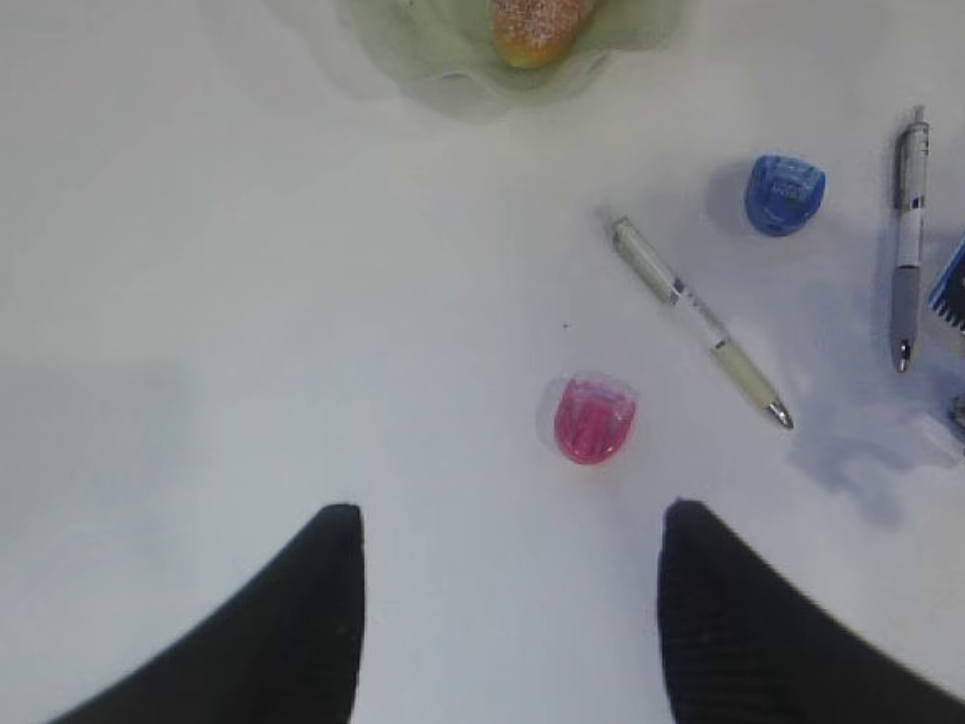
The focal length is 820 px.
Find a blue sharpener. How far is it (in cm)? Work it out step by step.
Location: (782, 195)
Edge pixels: (771, 236), (793, 159)
Apparent span = √((793 - 771)² + (236 - 159)²) = 80 px
Real span ≈ 4.1 cm
Depth = focal length × real span / apparent span = 820 × 4.1 / 80 = 42.0 cm
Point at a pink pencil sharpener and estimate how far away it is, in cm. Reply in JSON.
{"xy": [594, 420], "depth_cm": 40.9}
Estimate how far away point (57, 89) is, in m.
0.466
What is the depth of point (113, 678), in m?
0.398
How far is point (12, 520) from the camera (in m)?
0.415
